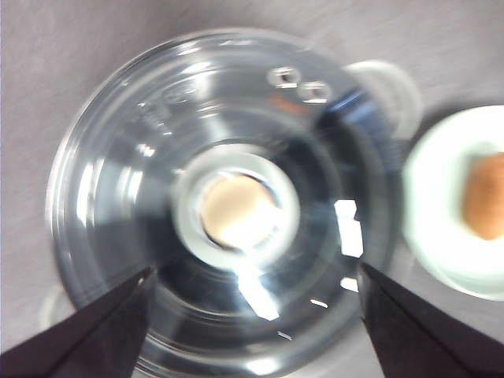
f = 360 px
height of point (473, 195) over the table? about 2.4 centimetres
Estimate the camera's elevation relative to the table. about 38.7 centimetres
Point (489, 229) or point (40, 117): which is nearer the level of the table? point (40, 117)
